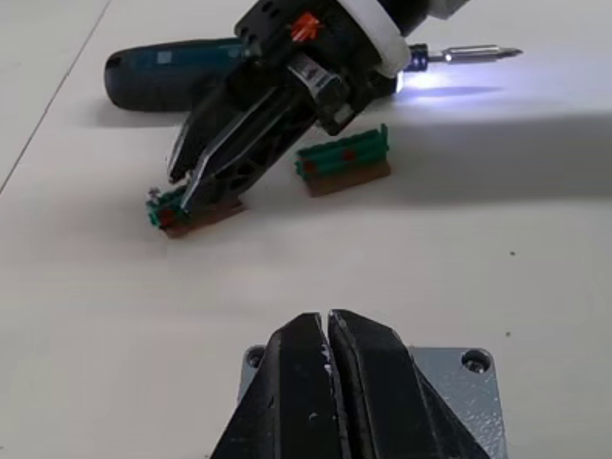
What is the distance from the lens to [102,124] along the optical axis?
14.49 inches

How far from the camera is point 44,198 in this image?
0.325m

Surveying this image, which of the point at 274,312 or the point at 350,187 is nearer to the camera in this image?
the point at 274,312

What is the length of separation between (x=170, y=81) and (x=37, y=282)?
136 millimetres

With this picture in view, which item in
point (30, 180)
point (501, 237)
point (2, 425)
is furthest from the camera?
point (30, 180)

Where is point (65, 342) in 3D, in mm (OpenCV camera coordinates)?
(-105, 49, 257)

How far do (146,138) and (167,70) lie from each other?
0.132 ft

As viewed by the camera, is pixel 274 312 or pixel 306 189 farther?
pixel 306 189

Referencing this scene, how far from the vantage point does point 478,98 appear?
0.354 metres

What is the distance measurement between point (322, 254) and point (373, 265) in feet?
0.078

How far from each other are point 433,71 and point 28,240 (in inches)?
9.85

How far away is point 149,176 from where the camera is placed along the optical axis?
0.329 m

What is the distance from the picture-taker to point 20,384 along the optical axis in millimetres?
244

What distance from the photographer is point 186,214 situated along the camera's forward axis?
0.295 m

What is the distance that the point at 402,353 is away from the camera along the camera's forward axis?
77mm

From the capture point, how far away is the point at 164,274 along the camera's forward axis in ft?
0.916

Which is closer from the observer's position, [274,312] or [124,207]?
[274,312]

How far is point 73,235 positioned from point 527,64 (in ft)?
0.908

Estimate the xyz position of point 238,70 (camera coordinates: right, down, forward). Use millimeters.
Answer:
(-31, -73, 285)

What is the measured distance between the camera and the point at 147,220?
305 mm

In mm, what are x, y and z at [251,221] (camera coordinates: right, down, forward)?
(-27, -3, 299)

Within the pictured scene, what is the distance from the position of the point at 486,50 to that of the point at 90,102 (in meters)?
0.247

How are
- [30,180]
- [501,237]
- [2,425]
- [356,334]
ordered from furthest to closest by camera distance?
[30,180] > [501,237] > [2,425] > [356,334]
